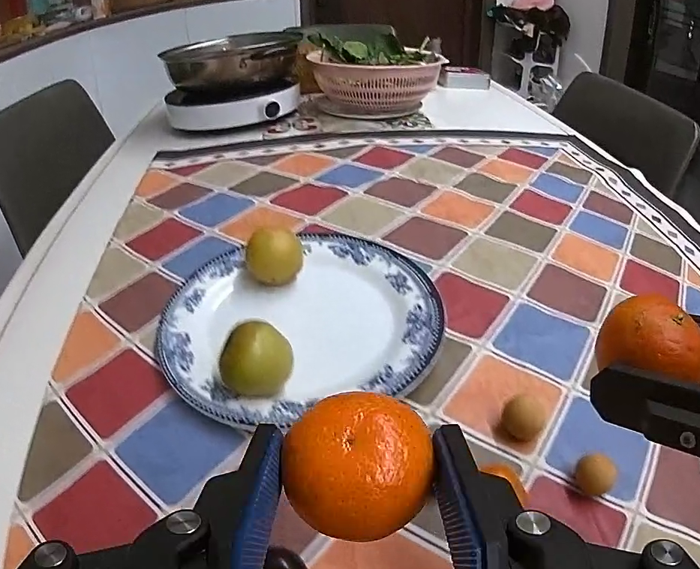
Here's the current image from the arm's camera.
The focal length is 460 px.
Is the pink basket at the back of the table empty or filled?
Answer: It is filled with leafy greens.
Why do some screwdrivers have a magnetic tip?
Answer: A magnetic tip holds steel screws in place so they don't fall off while being positioned.
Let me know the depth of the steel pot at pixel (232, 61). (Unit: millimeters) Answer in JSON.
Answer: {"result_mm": 651}
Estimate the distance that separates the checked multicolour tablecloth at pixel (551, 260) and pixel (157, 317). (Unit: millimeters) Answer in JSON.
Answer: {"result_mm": 362}
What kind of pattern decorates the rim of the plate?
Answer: Blue floral pattern
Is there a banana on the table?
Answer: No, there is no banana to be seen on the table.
